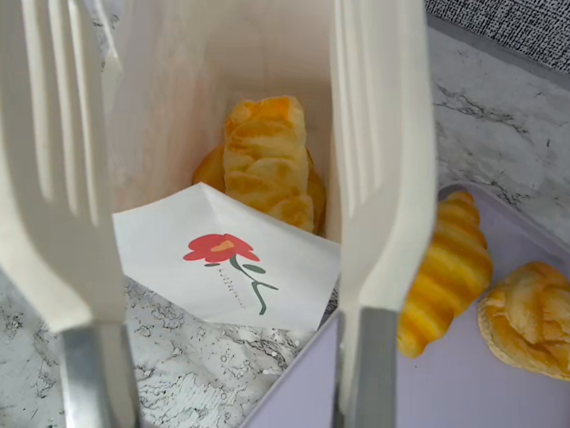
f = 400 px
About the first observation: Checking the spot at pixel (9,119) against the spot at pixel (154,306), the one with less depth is the spot at pixel (9,119).
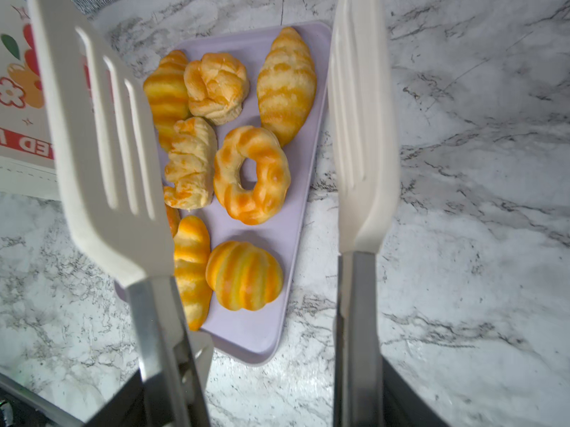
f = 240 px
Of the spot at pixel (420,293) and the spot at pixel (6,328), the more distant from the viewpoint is the spot at pixel (6,328).
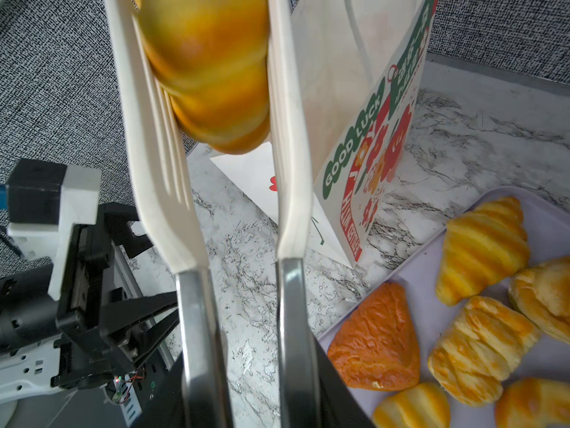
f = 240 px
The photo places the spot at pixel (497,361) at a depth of 0.28m.
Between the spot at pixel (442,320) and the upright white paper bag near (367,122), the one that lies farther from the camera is the spot at pixel (442,320).
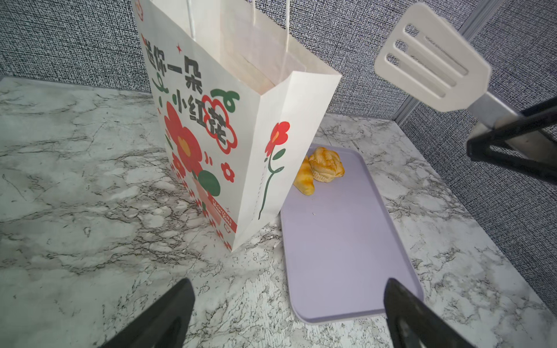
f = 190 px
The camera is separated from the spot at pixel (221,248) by 0.32m.
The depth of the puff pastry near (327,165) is 0.45m.
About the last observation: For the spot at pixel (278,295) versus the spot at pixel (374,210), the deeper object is the spot at pixel (374,210).
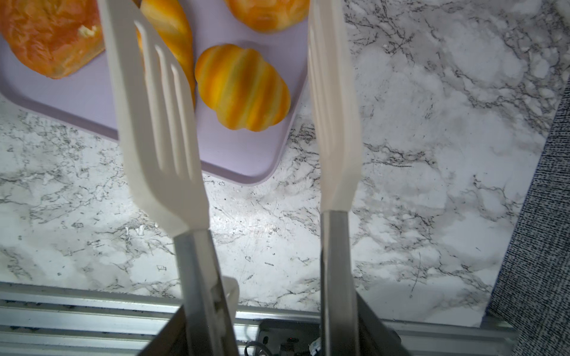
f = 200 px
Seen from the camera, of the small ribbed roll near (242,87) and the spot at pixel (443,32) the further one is the spot at pixel (443,32).
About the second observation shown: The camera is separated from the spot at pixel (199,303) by 0.27m.
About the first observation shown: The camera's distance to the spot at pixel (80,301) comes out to 0.06m.
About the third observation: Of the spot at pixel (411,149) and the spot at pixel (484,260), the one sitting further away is the spot at pixel (411,149).
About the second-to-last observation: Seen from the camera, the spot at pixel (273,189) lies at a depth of 0.28m.
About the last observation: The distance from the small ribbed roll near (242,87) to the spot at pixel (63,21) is 0.15m.
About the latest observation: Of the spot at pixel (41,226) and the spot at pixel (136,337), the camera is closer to the spot at pixel (41,226).
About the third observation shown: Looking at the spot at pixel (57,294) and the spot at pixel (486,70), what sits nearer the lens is the spot at pixel (57,294).
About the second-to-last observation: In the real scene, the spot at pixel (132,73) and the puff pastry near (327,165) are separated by 0.52m, point to point.
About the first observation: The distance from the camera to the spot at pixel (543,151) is 0.44m.
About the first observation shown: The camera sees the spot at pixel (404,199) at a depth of 0.07m.
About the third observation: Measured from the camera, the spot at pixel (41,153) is 0.42m away.
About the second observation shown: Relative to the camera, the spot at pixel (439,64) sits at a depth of 0.25m.
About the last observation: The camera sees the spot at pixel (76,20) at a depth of 0.16m.
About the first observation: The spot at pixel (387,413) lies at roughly 0.07m from the camera.
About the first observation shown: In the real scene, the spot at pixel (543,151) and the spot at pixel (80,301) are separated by 0.48m, point to point.
